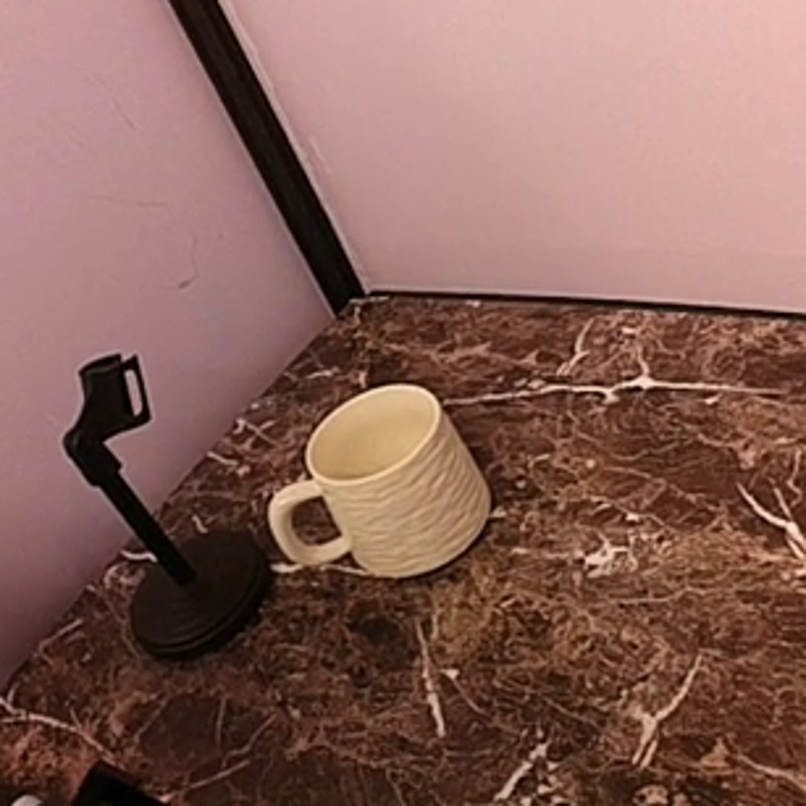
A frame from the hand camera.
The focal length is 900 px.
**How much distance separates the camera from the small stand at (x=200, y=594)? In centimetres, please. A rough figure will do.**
Approximately 62 centimetres.

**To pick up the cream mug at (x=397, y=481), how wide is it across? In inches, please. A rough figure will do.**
It measures about 5 inches.

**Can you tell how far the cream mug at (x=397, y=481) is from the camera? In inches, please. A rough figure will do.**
Its depth is about 21 inches.

